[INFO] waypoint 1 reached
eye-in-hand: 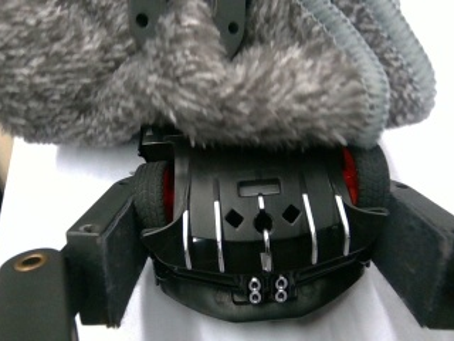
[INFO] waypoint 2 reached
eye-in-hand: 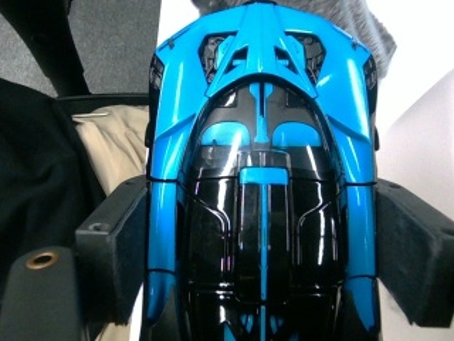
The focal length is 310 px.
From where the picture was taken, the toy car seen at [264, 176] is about 7.9 cm away.
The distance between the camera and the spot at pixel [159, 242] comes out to 8.0 cm.
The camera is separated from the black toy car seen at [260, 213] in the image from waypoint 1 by 7.4 cm.
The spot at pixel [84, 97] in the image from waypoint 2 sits 49.8 cm from the camera.
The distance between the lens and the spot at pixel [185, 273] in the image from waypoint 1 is 7.8 cm.
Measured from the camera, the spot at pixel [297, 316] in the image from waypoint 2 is 7.7 cm away.
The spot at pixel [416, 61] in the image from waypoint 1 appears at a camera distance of 7.8 cm.
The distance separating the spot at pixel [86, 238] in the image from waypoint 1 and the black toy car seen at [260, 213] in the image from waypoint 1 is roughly 3.8 cm.
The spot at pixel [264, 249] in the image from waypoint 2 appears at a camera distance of 7.6 cm.
